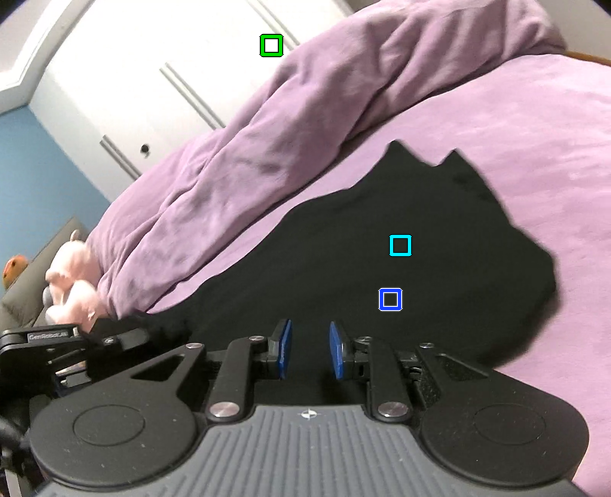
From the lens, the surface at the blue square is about 178 millimetres away.
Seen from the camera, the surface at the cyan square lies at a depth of 206 millimetres.
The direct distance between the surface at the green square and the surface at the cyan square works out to 2018 millimetres.
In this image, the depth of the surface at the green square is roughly 1547 millimetres.
